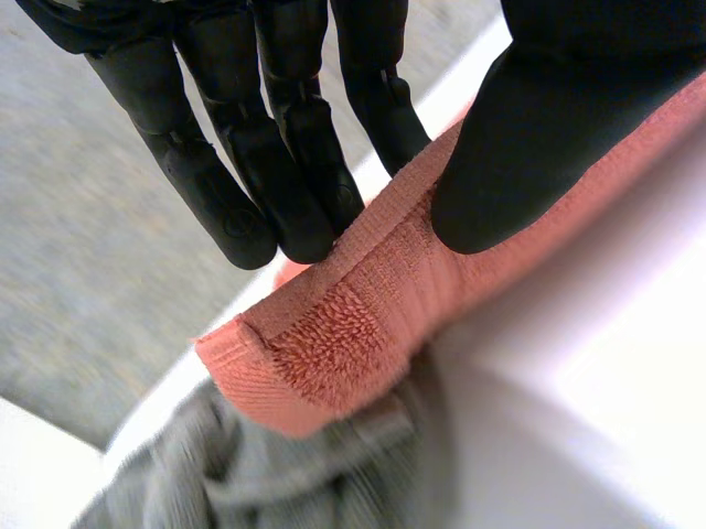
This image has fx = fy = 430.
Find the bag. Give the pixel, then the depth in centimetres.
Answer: not visible
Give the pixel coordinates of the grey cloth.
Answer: 275,475
